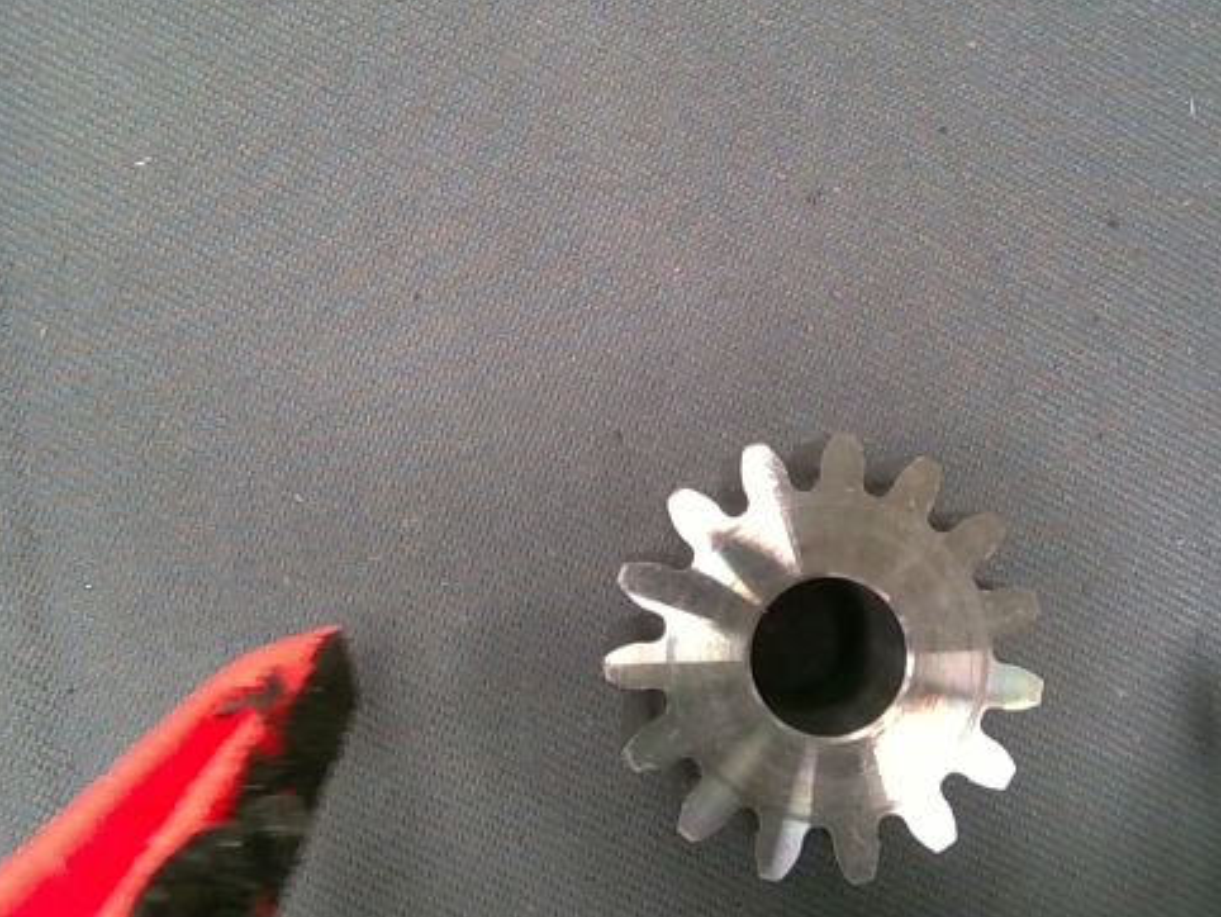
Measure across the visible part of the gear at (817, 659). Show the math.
True span ≈ 3.9 cm
Opposite edges: (604, 667), (991, 653)
Span in the image = √((991 - 604)² + (667 - 653)²) = 387 px
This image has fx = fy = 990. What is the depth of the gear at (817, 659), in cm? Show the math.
Depth = focal length · true span / span in the image = 990 · 3.9 / 387 = 10.0 cm
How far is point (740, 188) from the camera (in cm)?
12.5
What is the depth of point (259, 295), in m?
0.12
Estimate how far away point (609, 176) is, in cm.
12.4
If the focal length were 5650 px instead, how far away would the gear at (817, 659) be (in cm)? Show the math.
Depth = focal length · true span / span in the image = 5650 · 3.9 / 387 = 56.9 cm
